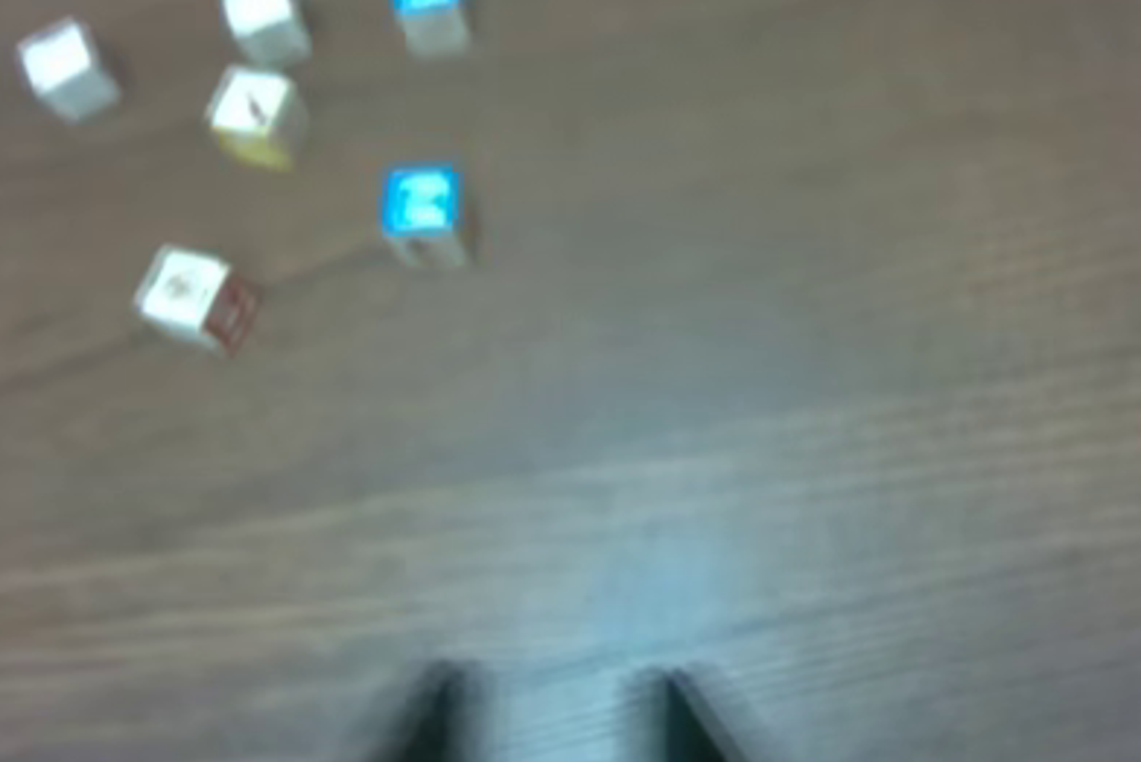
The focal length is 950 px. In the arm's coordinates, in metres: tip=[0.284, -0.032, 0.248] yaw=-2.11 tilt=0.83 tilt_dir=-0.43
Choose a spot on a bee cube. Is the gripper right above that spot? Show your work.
Bee cube: at (199, 299)
Spot straight below the gripper: (672, 746)
Gap right in the image ~ -0.189 m
Gap up in the image ~ 0.169 m
Image right, in the arm's axes = (cos(yaw), sin(yaw)) = (cos(-2.11), sin(-2.11)) = (-0.513, -0.858)
Image up, in the arm's axes = (-sin(yaw), cos(yaw)) = (0.858, -0.513)
Move = gap right * image right + gap up * image up = -0.189 * (-0.513, -0.858) + 0.169 * (0.858, -0.513) = (0.242, 0.075) m
Goal = tip + move = (0.284, -0.032) + (0.242, 0.075) = (0.526, 0.043) m
Length of the move = sqrt(0.242**2 + 0.075**2) = 0.253 m
Lined up (within 0.02 m)? 0.253 >= 0.02, so no
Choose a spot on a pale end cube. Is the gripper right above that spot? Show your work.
Pale end cube: at (264, 18)
Spot straight below the gripper: (672, 746)
Gap right in the image ~ -0.182 m
Gap up in the image ~ 0.319 m
Image right, in the arm's axes = (cos(yaw), sin(yaw)) = (cos(-2.11), sin(-2.11)) = (-0.513, -0.858)
Image up, in the arm's axes = (-sin(yaw), cos(yaw)) = (0.858, -0.513)
Move = gap right * image right + gap up * image up = -0.182 * (-0.513, -0.858) + 0.319 * (0.858, -0.513) = (0.367, -0.007) m
Goal = tip + move = (0.284, -0.032) + (0.367, -0.007) = (0.651, -0.039) m
Length of the move = sqrt(0.367**2 + (-0.007)**2) = 0.367 m
Lined up (within 0.02 m)? 0.367 >= 0.02, so no
